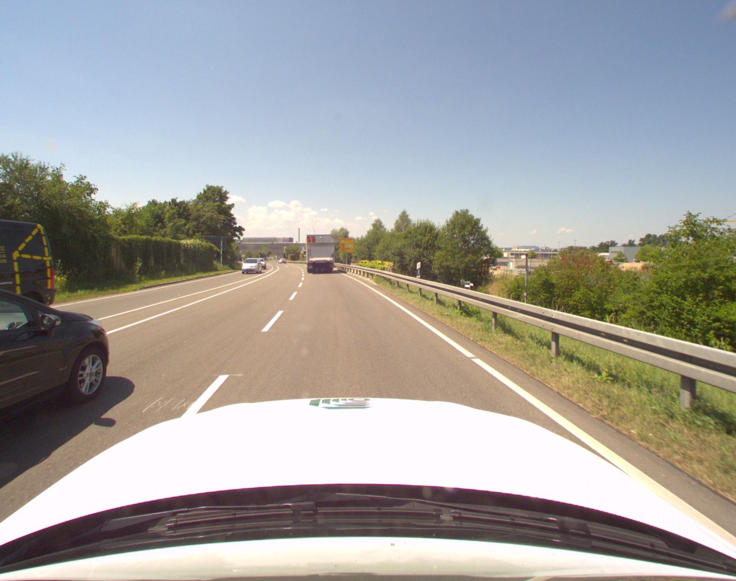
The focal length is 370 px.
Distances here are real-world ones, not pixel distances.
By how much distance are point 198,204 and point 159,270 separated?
2692 cm

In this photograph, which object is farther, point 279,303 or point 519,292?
point 519,292

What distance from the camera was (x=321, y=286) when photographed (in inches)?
744

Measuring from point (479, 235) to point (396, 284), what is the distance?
22525 mm

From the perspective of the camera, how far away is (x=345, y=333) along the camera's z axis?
744cm

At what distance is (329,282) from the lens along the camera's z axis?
21873mm

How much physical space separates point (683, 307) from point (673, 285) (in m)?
0.87

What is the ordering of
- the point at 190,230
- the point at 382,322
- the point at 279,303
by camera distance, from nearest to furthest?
the point at 382,322
the point at 279,303
the point at 190,230

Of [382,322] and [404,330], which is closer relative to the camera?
[404,330]

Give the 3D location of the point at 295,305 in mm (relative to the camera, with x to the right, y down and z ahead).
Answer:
(-2387, 471, 11988)

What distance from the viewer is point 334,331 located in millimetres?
7693

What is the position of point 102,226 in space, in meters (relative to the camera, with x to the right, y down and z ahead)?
(-15.69, -3.70, 20.55)

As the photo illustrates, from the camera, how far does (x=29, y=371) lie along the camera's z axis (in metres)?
3.16

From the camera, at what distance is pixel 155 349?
614 centimetres

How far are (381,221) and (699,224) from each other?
54052 millimetres

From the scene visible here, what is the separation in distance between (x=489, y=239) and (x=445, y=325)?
30246mm

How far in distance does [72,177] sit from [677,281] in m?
30.6

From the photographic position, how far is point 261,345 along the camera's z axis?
648 centimetres

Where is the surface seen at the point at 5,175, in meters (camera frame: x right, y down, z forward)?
(-17.02, -5.26, 15.72)

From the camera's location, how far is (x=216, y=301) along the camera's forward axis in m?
12.9

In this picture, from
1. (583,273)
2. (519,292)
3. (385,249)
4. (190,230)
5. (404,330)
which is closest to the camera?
(404,330)

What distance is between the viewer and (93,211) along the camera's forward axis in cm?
2084

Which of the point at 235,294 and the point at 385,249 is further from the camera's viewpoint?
the point at 385,249
